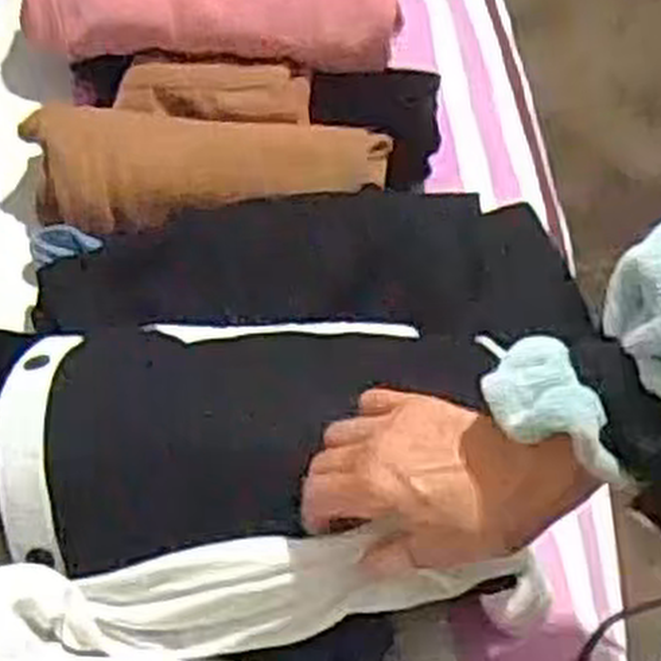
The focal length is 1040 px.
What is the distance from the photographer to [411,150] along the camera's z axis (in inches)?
34.26

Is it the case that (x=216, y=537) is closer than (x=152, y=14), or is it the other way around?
(x=216, y=537)

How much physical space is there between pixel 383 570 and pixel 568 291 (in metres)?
0.332

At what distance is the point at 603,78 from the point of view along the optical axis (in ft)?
7.755

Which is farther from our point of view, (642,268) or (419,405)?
(419,405)

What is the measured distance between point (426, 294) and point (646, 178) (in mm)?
1258

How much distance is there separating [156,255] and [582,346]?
31.9 cm

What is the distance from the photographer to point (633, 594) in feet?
2.338

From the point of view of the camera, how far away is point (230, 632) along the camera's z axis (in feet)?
1.900

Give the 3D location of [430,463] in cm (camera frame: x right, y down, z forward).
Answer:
(4.6, 6.3, 51.0)

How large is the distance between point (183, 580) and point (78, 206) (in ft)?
1.076

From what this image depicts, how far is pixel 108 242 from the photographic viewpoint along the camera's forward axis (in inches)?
30.04

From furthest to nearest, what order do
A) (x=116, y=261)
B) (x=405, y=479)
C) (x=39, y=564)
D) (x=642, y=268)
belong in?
1. (x=116, y=261)
2. (x=39, y=564)
3. (x=405, y=479)
4. (x=642, y=268)

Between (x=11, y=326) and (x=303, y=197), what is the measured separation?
24.2 centimetres

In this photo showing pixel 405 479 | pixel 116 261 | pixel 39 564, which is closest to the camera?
pixel 405 479

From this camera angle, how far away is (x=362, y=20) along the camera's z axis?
848mm

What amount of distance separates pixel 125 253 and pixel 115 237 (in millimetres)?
15

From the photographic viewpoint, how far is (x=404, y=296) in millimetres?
806

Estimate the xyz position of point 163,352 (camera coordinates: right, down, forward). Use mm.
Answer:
(-99, 13, 611)

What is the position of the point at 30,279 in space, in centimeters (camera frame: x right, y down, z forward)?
(-23.5, -4.0, 79.5)

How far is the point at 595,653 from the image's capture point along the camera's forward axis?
0.683 meters

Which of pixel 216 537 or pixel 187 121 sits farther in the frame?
pixel 187 121

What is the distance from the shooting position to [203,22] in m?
0.830
